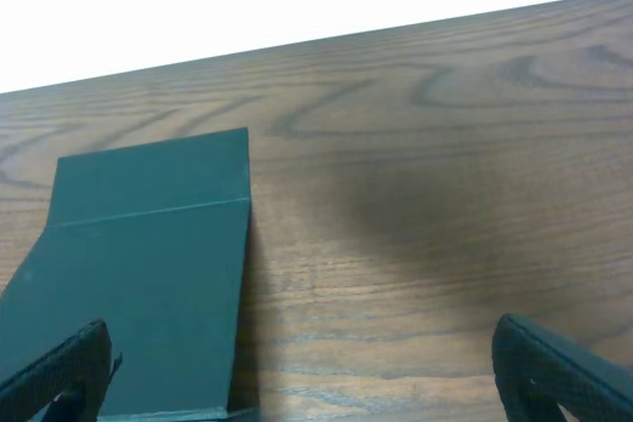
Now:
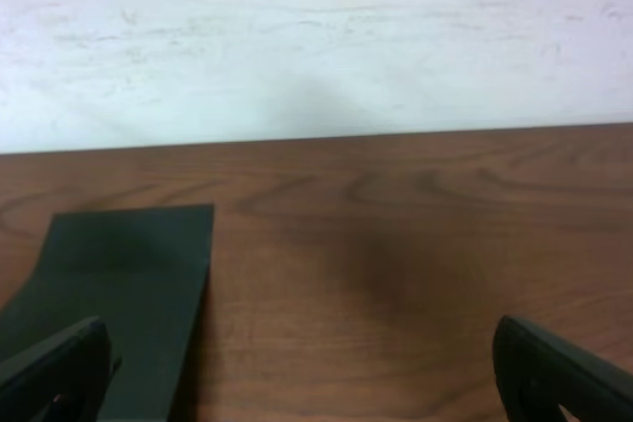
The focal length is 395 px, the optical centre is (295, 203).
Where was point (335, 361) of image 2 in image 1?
[422, 310]
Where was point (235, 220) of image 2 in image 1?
[276, 144]
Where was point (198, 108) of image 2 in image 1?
[212, 6]
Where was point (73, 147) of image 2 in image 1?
[70, 76]
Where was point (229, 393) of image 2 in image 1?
[295, 356]
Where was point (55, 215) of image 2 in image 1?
[60, 159]
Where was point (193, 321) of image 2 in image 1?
[241, 275]
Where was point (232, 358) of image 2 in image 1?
[293, 313]
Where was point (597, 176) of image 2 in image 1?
out of view
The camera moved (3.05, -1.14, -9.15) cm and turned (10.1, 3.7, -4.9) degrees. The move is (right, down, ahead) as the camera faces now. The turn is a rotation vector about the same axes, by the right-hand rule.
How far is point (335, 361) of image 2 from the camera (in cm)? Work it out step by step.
In image 1: (422, 310)
Lens distortion: small
Without the rotation = (422, 310) rotated by (-10.1, -3.7, 4.9) degrees = (389, 397)
Disparity in x = 389 - 335 = 54 px
Pixels from centre = 389 - 295 = 94 px
Depth = (focal length * move right - pixels from centre * move ahead) / disparity = (395 * 3.05 - 94 * (-9.15)) / 54 = (1204.75 - (-860.1)) / 54 = 2064.85 / 54 = 38.2 cm
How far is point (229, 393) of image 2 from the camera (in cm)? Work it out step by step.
In image 1: (295, 356)
Lens distortion: small
Without the rotation = (295, 356) rotated by (-10.1, -3.7, 4.9) degrees = (251, 442)
Disparity in y = 442 - 393 = 49 px
Pixels from centre = 442 - 203 = 239 px
Depth = (focal length * move down - pixels from centre * move ahead) / disparity = (395 * (-1.14) - 239 * (-9.15)) / 49 = (-450.3 - (-2186.85)) / 49 = 1736.55 / 49 = 35.4 cm
